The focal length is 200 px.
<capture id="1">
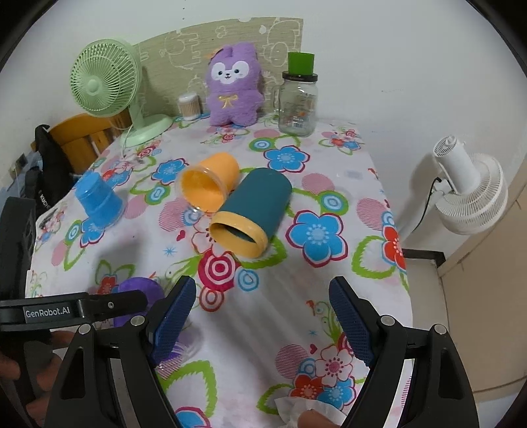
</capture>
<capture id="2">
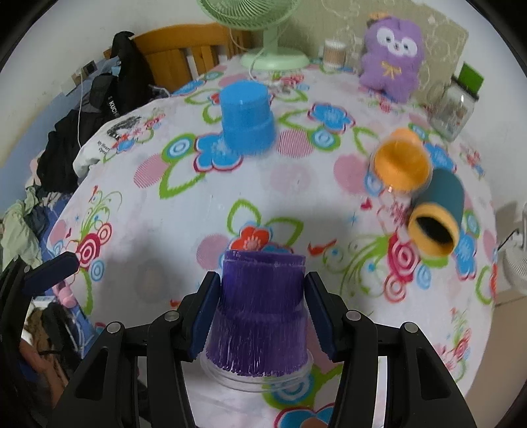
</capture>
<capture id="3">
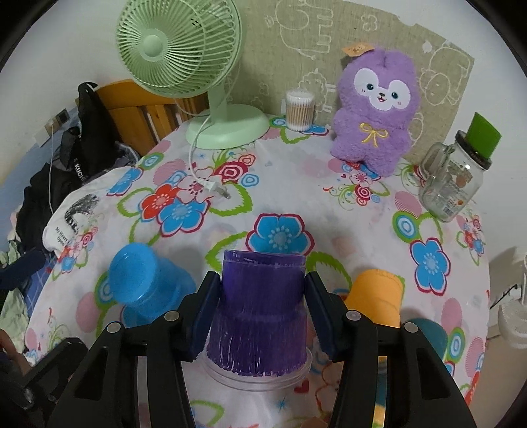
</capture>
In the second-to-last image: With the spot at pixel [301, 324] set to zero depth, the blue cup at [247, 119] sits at 3.3 inches.
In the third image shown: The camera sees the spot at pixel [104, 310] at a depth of 7.2 inches.
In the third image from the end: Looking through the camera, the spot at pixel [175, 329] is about 3.2 inches away.
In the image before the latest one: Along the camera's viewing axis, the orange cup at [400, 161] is 8.8 inches out.
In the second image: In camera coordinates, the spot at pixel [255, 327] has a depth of 3.8 inches.
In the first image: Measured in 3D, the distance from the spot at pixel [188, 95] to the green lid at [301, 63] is 12.8 inches.
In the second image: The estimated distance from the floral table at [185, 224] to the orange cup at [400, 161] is 11.4 inches.
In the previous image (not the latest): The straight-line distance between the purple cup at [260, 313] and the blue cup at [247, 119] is 7.1 inches.
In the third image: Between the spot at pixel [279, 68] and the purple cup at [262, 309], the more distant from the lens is the spot at pixel [279, 68].
